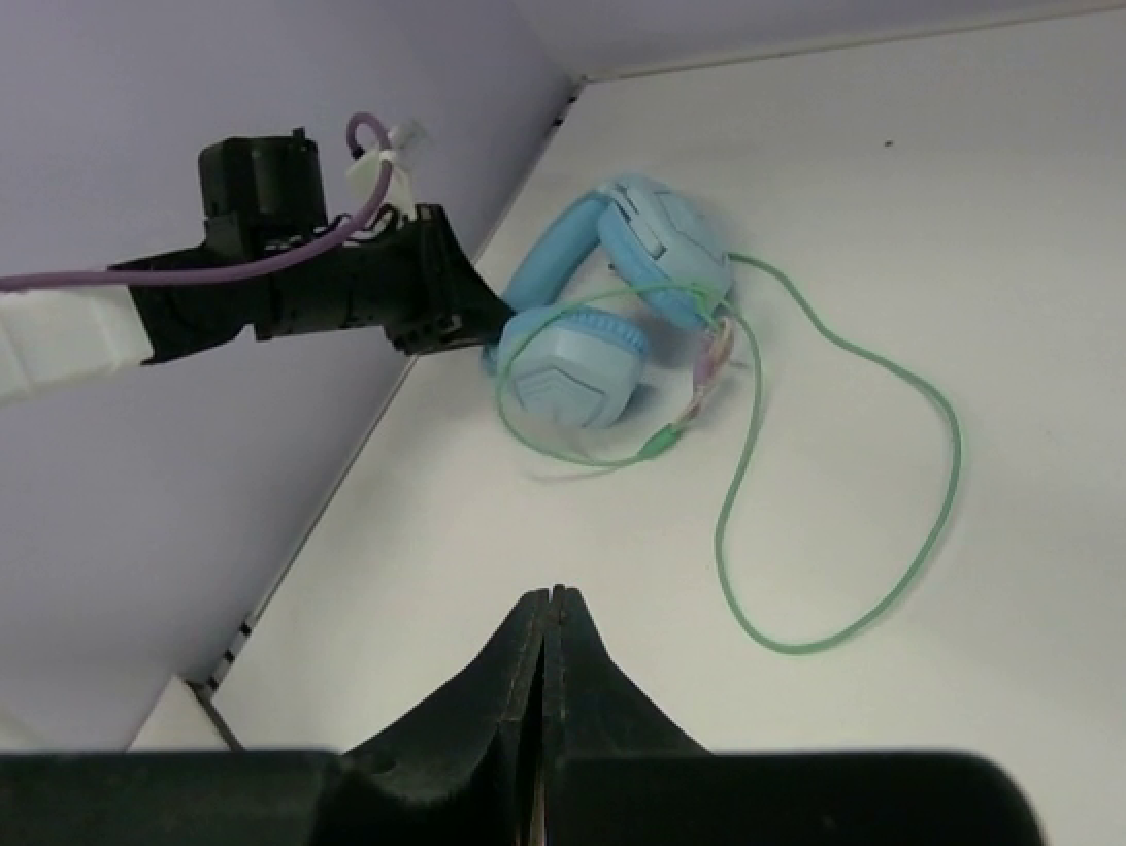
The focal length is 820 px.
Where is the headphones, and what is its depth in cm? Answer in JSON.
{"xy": [574, 376], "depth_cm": 51.3}
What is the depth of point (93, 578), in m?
0.713
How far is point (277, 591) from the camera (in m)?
0.750
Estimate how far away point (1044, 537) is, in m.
0.363
